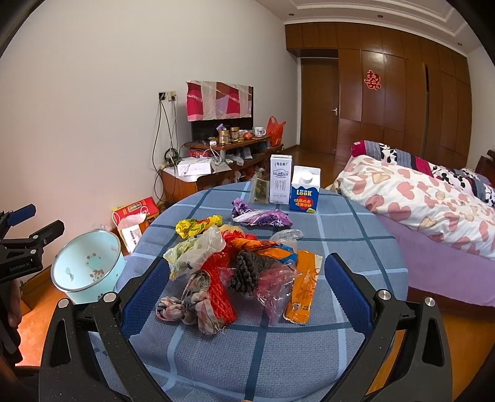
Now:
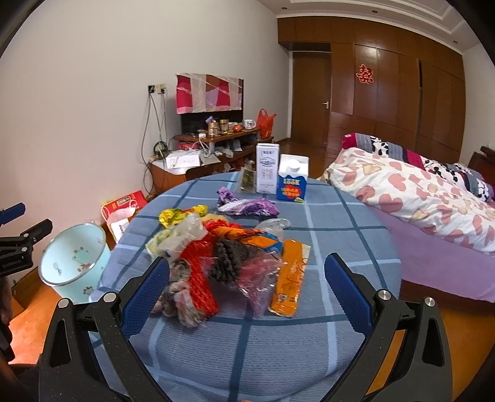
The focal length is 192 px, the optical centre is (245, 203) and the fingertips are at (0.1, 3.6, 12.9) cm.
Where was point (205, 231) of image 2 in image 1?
[224, 243]
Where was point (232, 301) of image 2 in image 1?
[249, 310]
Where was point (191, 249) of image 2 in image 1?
[211, 260]
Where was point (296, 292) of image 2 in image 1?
[309, 301]
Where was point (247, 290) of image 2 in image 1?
[264, 300]
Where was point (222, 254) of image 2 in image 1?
[243, 266]
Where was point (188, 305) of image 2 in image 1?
[209, 315]
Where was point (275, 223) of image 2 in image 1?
[288, 234]
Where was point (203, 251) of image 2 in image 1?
[220, 262]
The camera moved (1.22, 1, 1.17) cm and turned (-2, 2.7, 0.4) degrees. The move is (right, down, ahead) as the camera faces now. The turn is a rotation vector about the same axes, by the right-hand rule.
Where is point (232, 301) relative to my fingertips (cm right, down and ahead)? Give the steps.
Match in image 1: (249, 310)
Lens distortion: too large to triangulate
Depth by eye ≈ 23.7 cm
Right of the camera ≈ -1.7 cm
Down from the camera ≈ 13.5 cm
From the fingertips = (right, down, depth) - fingertips = (-1.7, 13.5, 23.7) - (0.1, 3.6, 12.9) = (-1.8, 9.9, 10.8) cm
Would the fingertips close on that exact spot? no
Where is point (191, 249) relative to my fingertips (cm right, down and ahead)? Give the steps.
Match in image 1: (211, 260)
Lens distortion: too large to triangulate
Depth by eye ≈ 23.5 cm
Right of the camera ≈ -6.8 cm
Down from the camera ≈ 5.9 cm
From the fingertips = (right, down, depth) - fingertips = (-6.8, 5.9, 23.5) - (0.1, 3.6, 12.9) = (-6.9, 2.3, 10.6) cm
Would the fingertips close on that exact spot? no
